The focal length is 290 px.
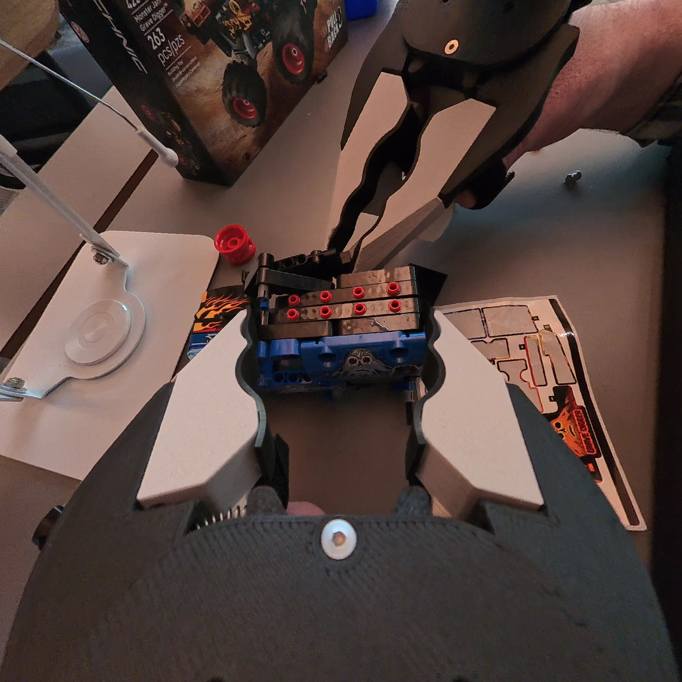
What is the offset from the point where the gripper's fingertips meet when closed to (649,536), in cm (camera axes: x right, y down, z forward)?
(16.4, 12.0, 0.1)

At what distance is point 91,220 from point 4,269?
4.27 inches

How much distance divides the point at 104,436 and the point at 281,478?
14.9cm

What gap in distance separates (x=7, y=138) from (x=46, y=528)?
1.163 m

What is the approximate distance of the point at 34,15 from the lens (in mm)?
144

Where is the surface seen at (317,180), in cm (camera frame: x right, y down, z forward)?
(-2.4, -16.2, 28.8)

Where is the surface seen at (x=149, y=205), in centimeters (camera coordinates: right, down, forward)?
(-21.3, -15.0, 31.7)

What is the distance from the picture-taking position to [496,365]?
19.7 cm

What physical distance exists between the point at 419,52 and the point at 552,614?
202 millimetres

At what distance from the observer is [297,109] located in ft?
1.092

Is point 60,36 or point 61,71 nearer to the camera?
point 61,71

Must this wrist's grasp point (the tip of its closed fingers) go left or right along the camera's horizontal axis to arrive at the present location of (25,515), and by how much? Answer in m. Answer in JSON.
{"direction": "left", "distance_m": 0.237}

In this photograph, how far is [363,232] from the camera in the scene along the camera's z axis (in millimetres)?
244

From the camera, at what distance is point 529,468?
2.55 inches

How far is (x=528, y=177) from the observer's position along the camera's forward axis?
0.247 metres

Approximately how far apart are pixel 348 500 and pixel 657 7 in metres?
0.313

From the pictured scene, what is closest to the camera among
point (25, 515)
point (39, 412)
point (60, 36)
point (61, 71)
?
point (25, 515)

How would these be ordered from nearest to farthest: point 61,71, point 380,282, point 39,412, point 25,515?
point 380,282 → point 25,515 → point 39,412 → point 61,71

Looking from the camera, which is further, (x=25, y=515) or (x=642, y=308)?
(x=25, y=515)

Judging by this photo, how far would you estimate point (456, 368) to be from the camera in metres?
0.094

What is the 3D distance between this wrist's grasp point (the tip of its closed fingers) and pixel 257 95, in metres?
0.280

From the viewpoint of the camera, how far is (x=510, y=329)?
20.3 centimetres

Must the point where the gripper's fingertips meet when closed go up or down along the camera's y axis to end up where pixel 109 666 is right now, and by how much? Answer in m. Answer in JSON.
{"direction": "down", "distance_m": 0.058}

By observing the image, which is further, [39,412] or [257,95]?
[257,95]

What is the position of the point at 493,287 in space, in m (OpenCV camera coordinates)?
(0.116, -0.041, 0.217)

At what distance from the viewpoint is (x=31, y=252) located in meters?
0.324

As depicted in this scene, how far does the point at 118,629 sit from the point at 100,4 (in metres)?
0.318
